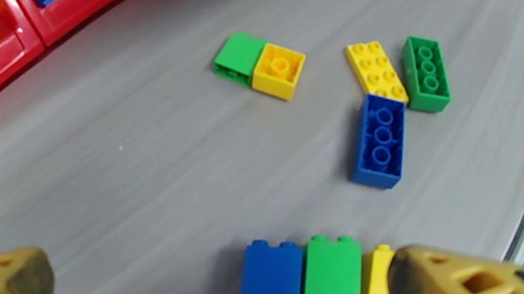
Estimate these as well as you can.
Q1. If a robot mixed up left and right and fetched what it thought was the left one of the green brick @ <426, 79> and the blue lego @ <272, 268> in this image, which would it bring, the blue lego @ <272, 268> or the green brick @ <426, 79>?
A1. The green brick.

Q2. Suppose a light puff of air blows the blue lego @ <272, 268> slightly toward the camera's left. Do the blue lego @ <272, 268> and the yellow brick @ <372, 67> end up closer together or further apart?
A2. Further apart.

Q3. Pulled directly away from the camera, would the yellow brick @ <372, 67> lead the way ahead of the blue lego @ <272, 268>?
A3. Yes.

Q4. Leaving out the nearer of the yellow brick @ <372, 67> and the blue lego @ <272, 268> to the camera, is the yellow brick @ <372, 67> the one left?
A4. Yes.

